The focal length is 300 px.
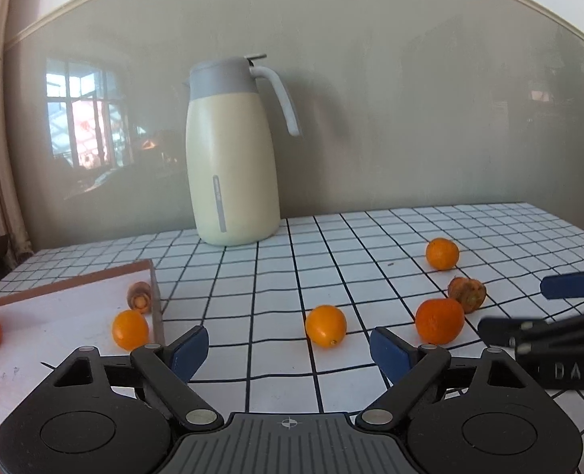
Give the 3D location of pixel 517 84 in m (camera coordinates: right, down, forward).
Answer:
(0.533, -0.376, 0.494)

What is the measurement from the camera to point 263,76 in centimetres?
38.2

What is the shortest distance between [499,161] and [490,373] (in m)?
0.674

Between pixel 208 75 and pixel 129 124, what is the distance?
239mm

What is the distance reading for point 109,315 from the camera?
0.885 feet

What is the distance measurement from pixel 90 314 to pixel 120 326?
9.7 cm

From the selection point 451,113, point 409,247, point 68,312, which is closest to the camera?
point 68,312

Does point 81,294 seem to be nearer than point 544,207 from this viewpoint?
Yes

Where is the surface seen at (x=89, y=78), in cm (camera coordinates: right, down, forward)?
(-41.0, -33.6, 44.9)

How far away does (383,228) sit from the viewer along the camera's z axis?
0.456m

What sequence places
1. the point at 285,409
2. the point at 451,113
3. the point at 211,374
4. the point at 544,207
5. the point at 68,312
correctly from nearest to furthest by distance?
1. the point at 285,409
2. the point at 211,374
3. the point at 68,312
4. the point at 451,113
5. the point at 544,207

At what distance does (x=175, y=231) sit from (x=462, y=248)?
47.6 centimetres

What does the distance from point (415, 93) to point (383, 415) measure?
59.6cm

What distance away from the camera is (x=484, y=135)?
53.7 cm

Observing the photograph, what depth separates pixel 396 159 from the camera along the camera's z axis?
0.550 metres

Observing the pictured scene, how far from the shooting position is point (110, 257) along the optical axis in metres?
0.436

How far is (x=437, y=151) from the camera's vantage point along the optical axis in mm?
547

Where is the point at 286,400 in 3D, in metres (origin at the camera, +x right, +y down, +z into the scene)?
(-0.003, 0.106, 0.175)

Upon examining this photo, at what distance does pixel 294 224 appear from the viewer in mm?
505

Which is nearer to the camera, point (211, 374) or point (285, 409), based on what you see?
point (285, 409)

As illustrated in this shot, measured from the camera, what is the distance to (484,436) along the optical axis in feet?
0.145

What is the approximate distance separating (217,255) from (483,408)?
0.389m

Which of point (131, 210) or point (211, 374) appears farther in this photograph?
point (131, 210)
